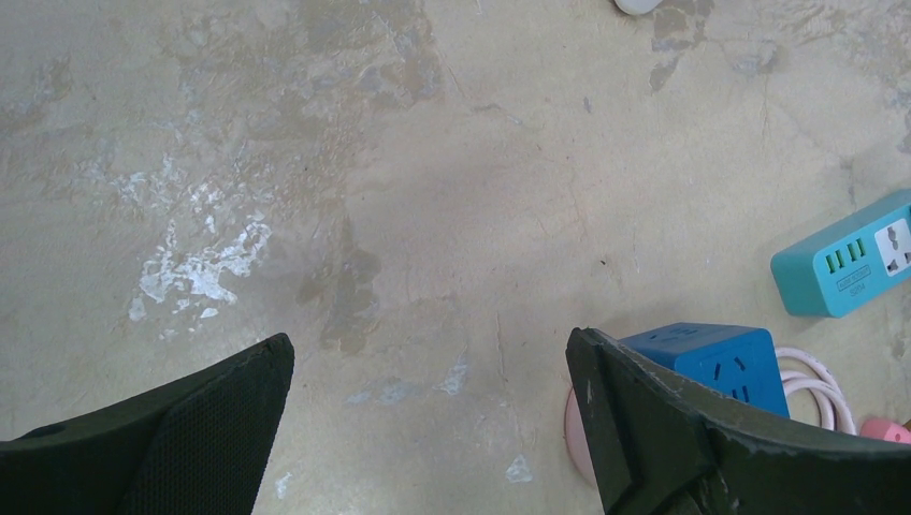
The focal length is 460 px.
[request] Suppose the teal power strip at (x=839, y=267) and the round pink socket at (x=570, y=433) swapped spots. In the image, which side of the round pink socket at (x=570, y=433) would the teal power strip at (x=839, y=267) then be on: left or right?
[reply] left
[request] Shifting the round pink socket at (x=570, y=433) which way, right or left in the camera view, would widen the horizontal gap between it and the teal power strip at (x=839, y=267)?
[reply] left
